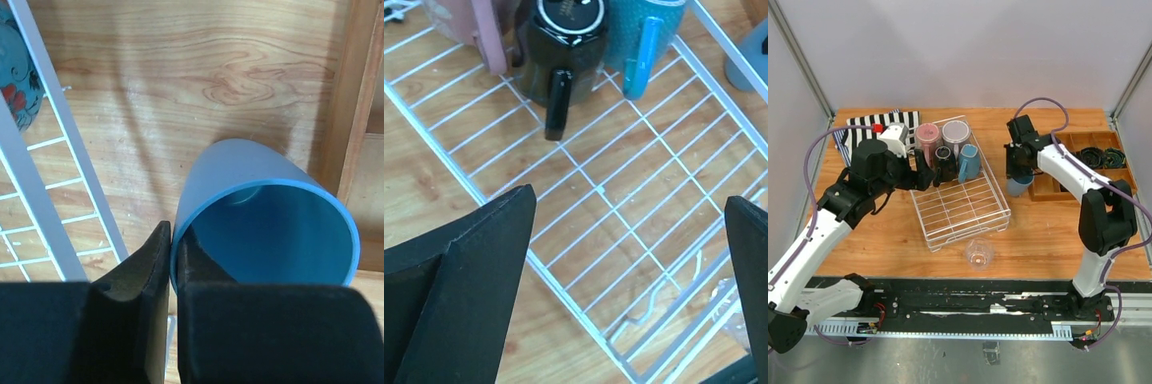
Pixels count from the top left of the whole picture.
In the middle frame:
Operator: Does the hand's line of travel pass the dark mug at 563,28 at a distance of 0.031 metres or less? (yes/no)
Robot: No
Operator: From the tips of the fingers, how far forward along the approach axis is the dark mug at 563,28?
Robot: 15.4 centimetres
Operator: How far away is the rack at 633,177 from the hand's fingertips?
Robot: 27.6 centimetres
